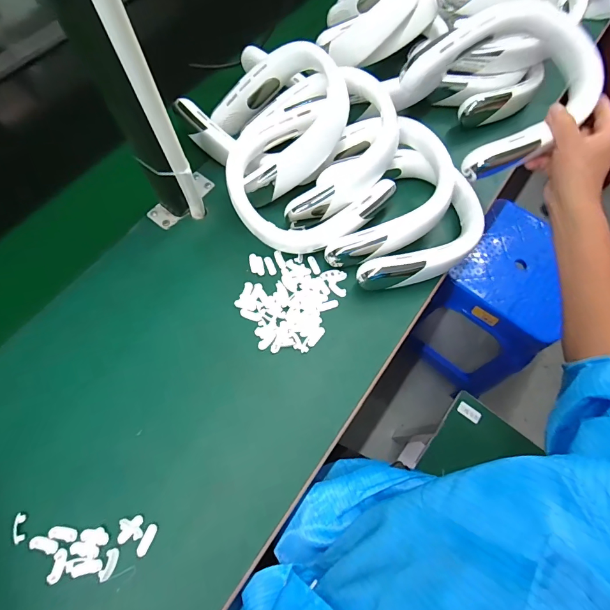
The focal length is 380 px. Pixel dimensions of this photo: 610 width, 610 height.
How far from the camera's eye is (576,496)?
221 mm

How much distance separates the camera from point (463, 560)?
24.8 centimetres

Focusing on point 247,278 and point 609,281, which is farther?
point 247,278

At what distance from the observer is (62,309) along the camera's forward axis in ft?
1.61

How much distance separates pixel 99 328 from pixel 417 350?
0.95 meters

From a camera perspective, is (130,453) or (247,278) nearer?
(130,453)

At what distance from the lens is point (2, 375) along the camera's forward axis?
46.1 centimetres

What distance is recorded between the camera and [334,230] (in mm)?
498

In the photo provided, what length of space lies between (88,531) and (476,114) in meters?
0.76

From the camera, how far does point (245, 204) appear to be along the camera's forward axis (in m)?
0.48

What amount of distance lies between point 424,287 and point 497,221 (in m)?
0.53

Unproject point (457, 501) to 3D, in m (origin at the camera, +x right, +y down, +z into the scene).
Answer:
(0.110, 0.140, 0.279)

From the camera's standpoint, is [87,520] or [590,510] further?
[87,520]

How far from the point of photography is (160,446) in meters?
0.44

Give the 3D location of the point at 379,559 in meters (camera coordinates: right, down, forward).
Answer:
(0.058, 0.197, 0.305)

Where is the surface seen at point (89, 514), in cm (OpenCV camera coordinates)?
(-22.4, 21.6, 41.2)

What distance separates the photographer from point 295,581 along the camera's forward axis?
1.063 feet

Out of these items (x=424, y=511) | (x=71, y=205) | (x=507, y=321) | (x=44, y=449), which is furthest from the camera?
(x=507, y=321)

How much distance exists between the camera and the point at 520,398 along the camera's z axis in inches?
45.18

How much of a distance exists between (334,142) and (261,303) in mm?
234

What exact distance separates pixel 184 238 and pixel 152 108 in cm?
18.8

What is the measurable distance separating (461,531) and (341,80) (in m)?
0.50

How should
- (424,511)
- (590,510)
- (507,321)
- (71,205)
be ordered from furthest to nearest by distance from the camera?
(507,321) > (71,205) > (424,511) > (590,510)
